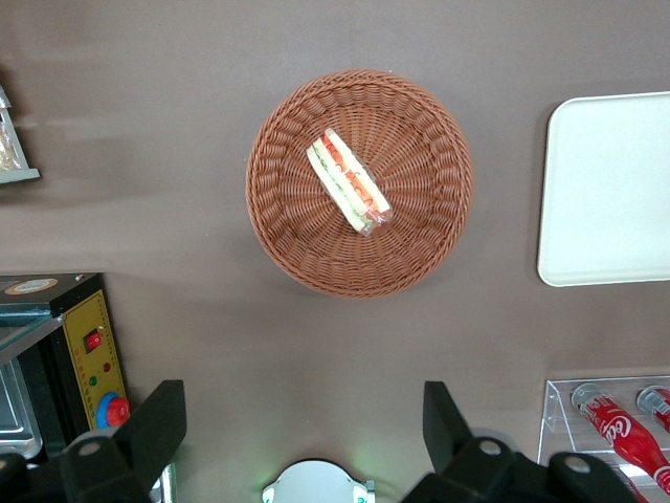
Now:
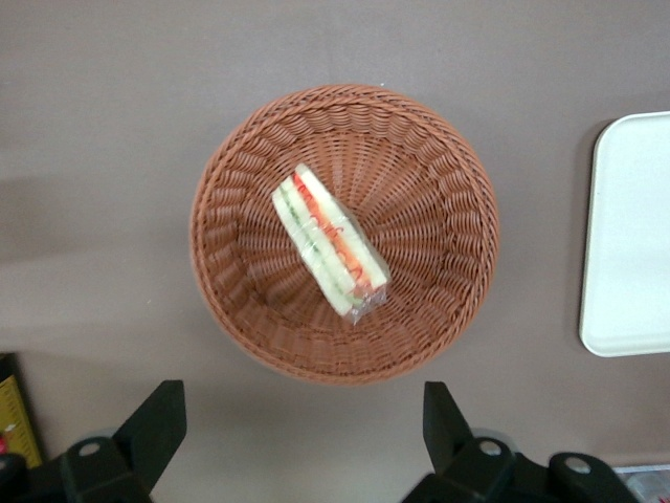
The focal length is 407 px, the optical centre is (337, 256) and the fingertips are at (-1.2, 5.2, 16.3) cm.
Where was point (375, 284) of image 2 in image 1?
[381, 209]
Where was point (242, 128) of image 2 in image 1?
[288, 99]
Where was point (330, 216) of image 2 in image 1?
[350, 164]
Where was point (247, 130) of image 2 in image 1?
[292, 101]
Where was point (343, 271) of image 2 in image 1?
[359, 201]
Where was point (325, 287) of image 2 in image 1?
[345, 212]
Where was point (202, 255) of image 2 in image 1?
[254, 194]
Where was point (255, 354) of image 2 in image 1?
[290, 272]
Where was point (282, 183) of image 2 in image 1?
[314, 143]
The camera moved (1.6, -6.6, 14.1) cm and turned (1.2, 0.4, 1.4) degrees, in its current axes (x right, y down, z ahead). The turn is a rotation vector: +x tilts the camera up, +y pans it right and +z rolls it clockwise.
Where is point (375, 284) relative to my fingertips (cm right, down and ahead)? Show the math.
Same point in image 1: (381, 209)
Lens distortion: small
Corrected for the turn = (381, 209) rotated by (-1.2, -0.4, -1.4) degrees = (377, 217)
Shift in y = 217 - 284 = -67 px
Pixels from centre = 217 - 256 = -39 px
Depth = (focal length × move down - pixels from centre × move ahead) / shift = (407 × (-6.6) - (-39) × 14.1) / (-67) = (-2686.2 - (-549.9)) / (-67) = -2136.3 / (-67) = 31.9 cm
Right of the camera = (x - centre x) × depth / focal length = (375 - 337) × 31.9 / 407 = 3.0 cm
Down from the camera = (y - centre y) × depth / focal length = (284 - 256) × 31.9 / 407 = 2.2 cm
From the fingertips = (right, down, depth) - fingertips = (3.0, 2.2, 31.9) - (-1.2, 5.2, 16.3) = (4.2, -3.0, 15.6) cm
Would the fingertips close on that exact spot? no
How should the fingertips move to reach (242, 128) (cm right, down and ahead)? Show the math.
Same point in image 1: (288, 99)
Lens distortion: small
Corrected for the turn = (288, 99) rotated by (-1.2, -0.4, -1.4) degrees = (282, 110)
Shift in x = 282 - 242 = 40 px
Pixels from centre = 282 - 337 = -55 px
Depth = (focal length × move right - pixels from centre × move ahead) / shift = (407 × 1.6 - (-55) × 14.1) / 40 = (651.2 - (-775.5)) / 40 = 1426.7 / 40 = 35.7 cm
Right of the camera = (x - centre x) × depth / focal length = (242 - 337) × 35.7 / 407 = -8.3 cm
Down from the camera = (y - centre y) × depth / focal length = (128 - 256) × 35.7 / 407 = -11.2 cm
From the fingertips = (right, down, depth) - fingertips = (-8.3, -11.2, 35.7) - (-1.2, 5.2, 16.3) = (-7.1, -16.4, 19.4) cm
Would the fingertips close on that exact spot? no
